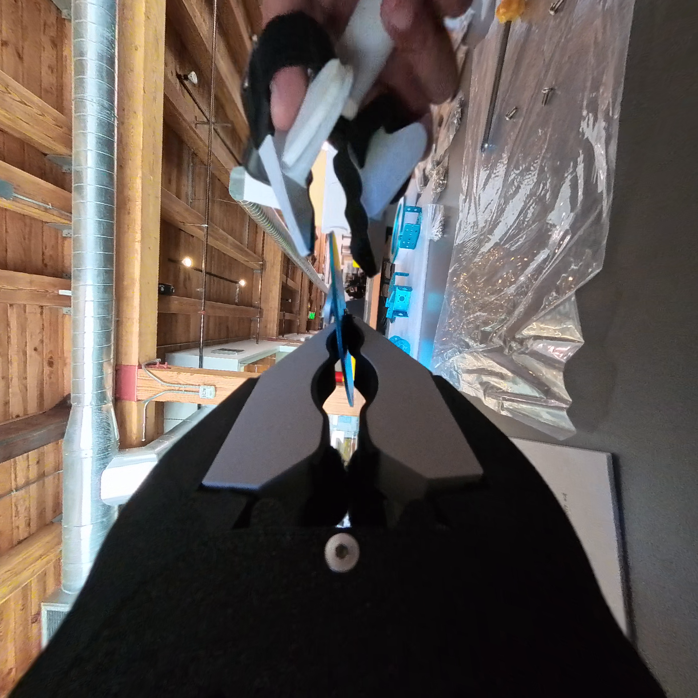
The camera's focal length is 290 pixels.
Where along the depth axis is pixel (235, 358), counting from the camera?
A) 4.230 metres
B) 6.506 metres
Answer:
A) 4.230 metres
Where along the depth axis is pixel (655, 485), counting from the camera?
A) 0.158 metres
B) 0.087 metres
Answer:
B) 0.087 metres
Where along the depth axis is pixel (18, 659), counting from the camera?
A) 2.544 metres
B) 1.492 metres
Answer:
A) 2.544 metres
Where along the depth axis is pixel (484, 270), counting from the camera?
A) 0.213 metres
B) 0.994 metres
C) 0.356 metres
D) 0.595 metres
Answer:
A) 0.213 metres
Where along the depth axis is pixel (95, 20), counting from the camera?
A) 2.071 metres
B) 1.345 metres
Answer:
A) 2.071 metres
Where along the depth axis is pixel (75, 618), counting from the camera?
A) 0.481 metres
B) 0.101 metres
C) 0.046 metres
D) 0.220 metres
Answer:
C) 0.046 metres
